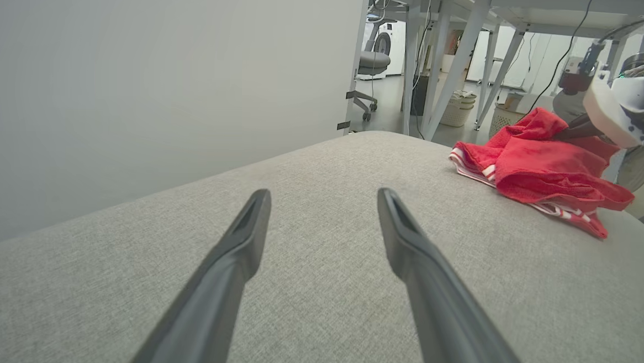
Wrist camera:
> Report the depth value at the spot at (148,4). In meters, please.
0.374 metres
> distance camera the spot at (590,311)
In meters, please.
0.204 metres
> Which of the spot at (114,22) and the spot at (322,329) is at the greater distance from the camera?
The spot at (114,22)
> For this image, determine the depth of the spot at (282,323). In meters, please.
0.155 metres
